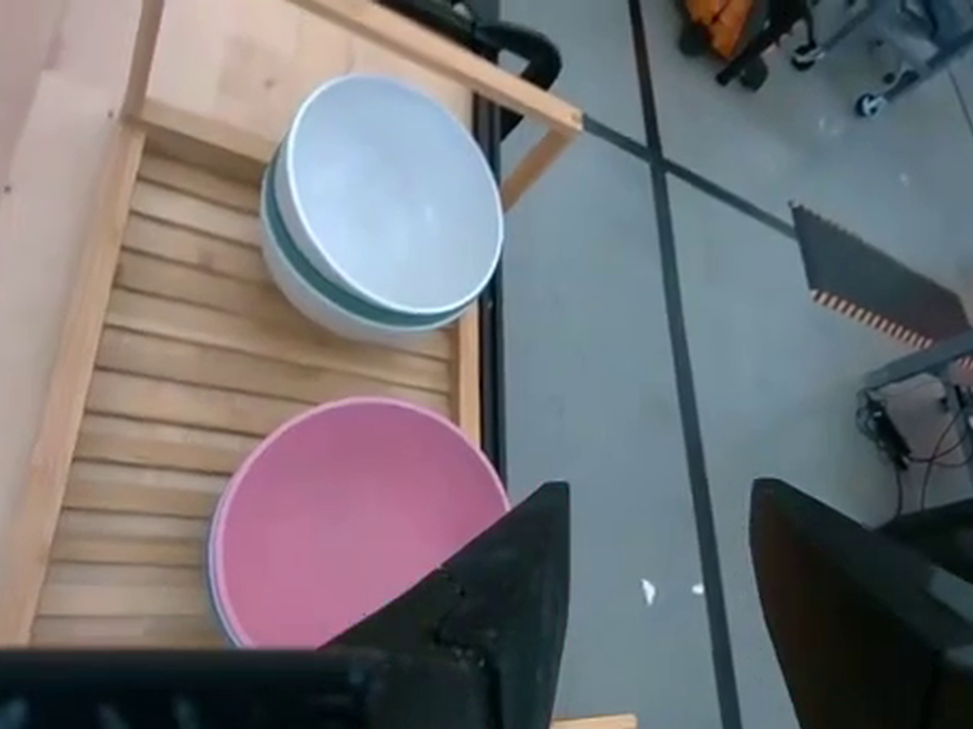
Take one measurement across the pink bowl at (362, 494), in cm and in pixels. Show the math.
Actual size ~ 14.3 cm
Edge pixels: (215, 602), (454, 428)
Size in pixels = sqrt((454 - 215)**2 + (602 - 428)**2) = 296 px
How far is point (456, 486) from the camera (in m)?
0.388
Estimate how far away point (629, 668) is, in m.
1.559
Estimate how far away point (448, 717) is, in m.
0.046
